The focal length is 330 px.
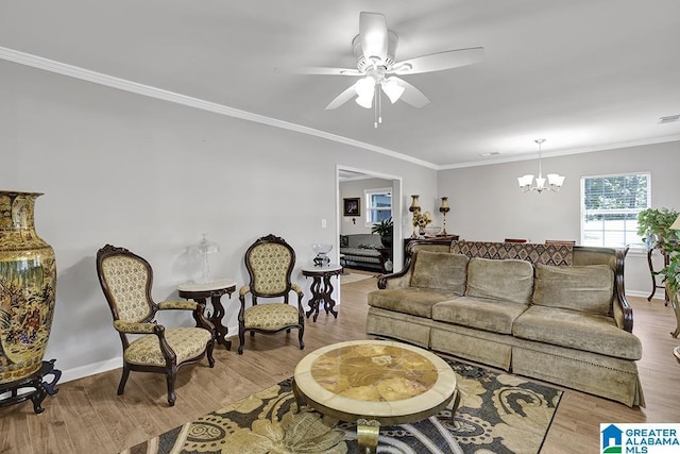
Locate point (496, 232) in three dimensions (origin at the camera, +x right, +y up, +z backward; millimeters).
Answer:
(3379, -115, -7109)

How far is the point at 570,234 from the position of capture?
6211 millimetres

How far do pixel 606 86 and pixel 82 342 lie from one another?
5386 mm

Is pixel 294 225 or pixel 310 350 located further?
pixel 294 225

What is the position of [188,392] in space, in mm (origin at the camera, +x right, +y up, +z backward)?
(-1184, -1296, -2578)

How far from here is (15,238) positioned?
86.1 inches

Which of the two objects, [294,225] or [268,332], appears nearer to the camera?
[268,332]

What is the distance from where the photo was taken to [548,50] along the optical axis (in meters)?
2.52

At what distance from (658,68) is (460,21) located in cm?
210

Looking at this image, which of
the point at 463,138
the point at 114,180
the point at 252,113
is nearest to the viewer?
the point at 114,180

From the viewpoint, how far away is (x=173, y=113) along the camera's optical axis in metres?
3.41

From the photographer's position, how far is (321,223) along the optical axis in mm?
4945

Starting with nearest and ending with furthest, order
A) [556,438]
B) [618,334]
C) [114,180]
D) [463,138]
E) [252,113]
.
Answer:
[556,438] < [618,334] < [114,180] < [252,113] < [463,138]

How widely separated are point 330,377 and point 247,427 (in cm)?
70

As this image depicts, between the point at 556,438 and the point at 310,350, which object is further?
the point at 310,350

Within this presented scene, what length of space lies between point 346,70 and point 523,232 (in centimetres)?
601

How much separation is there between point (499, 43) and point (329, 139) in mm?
2920

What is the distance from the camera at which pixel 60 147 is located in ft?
9.03

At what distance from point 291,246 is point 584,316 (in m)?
3.30

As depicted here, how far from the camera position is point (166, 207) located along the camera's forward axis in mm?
3344

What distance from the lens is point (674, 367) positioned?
9.55 ft

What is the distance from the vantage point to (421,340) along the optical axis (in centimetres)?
344

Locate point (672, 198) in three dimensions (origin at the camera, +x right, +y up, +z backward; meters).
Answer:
(5.21, 0.45, -5.17)
